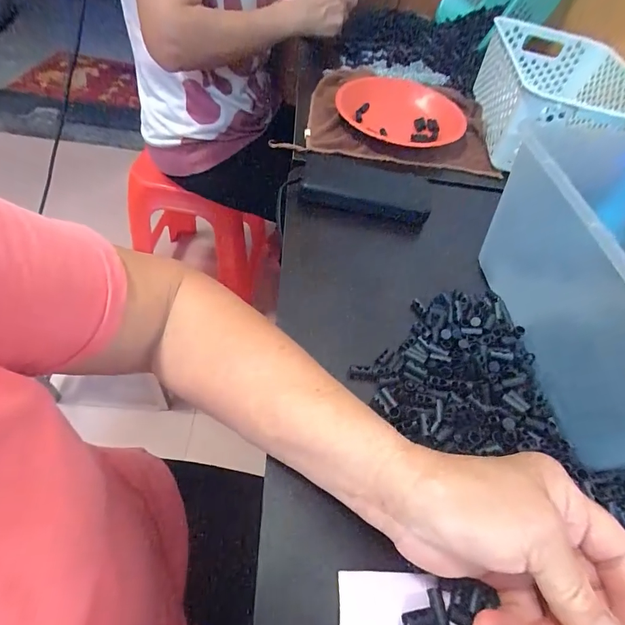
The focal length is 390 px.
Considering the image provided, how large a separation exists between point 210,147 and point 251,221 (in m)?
0.200

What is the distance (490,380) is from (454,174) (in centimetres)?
35.1

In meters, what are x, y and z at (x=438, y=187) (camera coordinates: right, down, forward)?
(0.179, -0.177, 0.549)

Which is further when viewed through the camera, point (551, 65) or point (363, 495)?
point (551, 65)

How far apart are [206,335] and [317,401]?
0.315ft

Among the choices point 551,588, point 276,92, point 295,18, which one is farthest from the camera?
point 276,92

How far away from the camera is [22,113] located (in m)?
1.755

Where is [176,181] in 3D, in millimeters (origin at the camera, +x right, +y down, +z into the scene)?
(-325, -312, 922)

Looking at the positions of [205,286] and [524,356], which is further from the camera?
[524,356]

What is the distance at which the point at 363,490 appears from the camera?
21.0 cm

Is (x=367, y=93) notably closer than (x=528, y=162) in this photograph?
No

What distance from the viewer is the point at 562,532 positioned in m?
0.176

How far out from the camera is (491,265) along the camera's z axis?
0.421 meters

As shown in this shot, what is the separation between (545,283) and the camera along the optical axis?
42.4 cm

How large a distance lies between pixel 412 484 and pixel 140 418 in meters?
0.993

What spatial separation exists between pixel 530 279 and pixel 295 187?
28.6cm

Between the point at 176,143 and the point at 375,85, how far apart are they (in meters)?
0.425

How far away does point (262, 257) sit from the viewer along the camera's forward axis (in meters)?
1.085

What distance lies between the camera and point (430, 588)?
9.32 inches

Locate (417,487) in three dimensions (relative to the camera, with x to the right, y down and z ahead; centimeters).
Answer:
(5.3, 8.9, 19.6)

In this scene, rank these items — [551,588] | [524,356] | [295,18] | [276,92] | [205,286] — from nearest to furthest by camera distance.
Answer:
[551,588]
[205,286]
[524,356]
[295,18]
[276,92]

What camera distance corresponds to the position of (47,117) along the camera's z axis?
176.8cm

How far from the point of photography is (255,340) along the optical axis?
0.269m
